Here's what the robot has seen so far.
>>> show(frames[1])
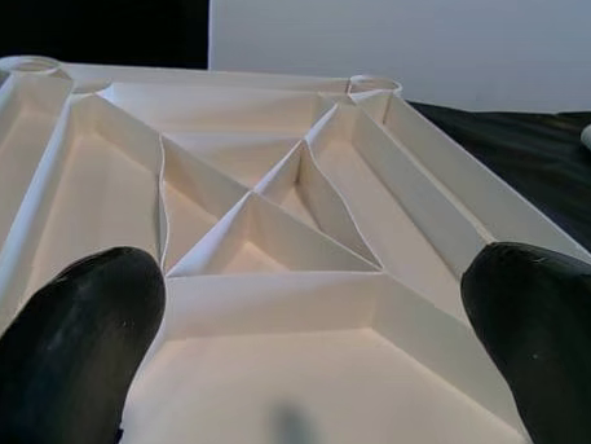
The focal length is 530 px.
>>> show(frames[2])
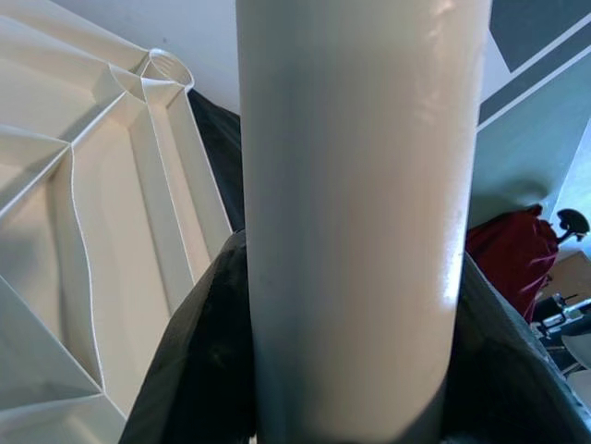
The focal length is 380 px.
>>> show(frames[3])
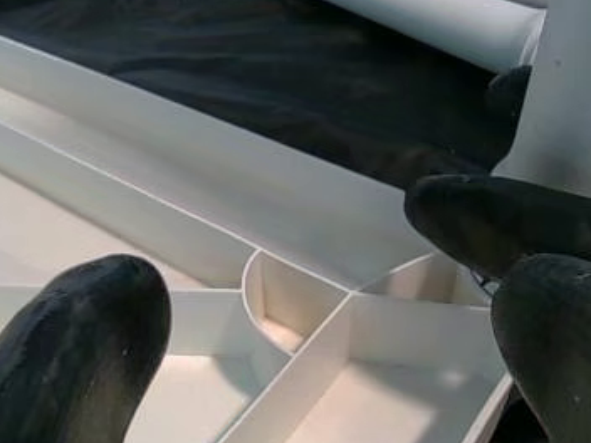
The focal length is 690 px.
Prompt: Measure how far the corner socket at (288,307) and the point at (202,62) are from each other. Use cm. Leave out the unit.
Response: 20.7

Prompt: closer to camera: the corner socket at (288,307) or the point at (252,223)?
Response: corner socket at (288,307)

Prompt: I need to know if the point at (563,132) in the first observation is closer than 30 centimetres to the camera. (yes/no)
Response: No.

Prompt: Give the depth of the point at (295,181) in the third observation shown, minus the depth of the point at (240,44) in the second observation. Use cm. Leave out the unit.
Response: 20.7

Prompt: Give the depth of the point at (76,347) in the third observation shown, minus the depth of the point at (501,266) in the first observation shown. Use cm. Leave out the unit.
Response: -2.0

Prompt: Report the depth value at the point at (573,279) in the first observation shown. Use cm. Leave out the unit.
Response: 7.6

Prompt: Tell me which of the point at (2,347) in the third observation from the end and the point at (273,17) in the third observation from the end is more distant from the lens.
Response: point at (273,17) in the third observation from the end

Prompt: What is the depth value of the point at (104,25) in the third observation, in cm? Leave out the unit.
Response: 44.4

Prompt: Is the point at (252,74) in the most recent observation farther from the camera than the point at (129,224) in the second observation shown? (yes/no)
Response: Yes.

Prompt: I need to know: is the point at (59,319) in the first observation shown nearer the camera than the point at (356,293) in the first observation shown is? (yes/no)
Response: Yes.

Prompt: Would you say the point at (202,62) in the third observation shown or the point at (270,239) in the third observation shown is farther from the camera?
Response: point at (202,62) in the third observation shown

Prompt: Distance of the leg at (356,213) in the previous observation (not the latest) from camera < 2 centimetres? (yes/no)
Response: No.

